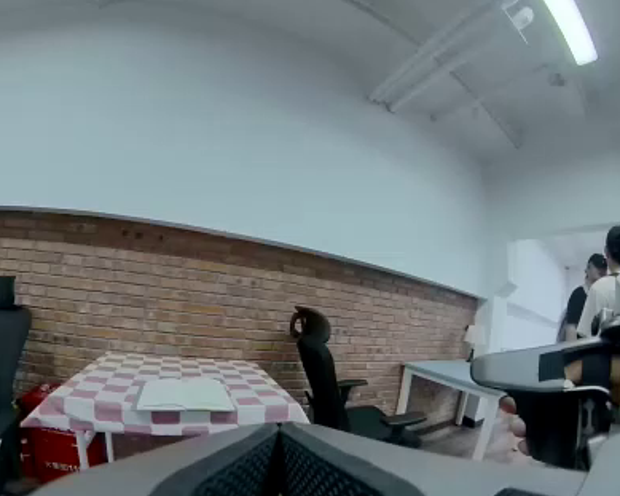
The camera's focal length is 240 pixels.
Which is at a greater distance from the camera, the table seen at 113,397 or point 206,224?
point 206,224

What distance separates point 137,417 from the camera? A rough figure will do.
458 millimeters

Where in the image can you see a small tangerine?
can't see any small tangerine

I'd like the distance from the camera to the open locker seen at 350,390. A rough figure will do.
not visible

